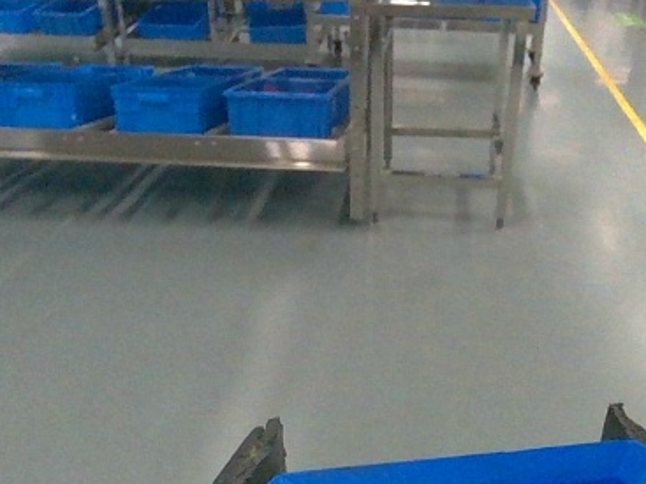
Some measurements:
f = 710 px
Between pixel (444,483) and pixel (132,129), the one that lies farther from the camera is pixel (132,129).
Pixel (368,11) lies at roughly 232 centimetres from the camera.
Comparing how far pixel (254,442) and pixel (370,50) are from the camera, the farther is pixel (370,50).
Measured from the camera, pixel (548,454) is 7 centimetres away.
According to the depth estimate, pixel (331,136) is 246 centimetres from the camera.
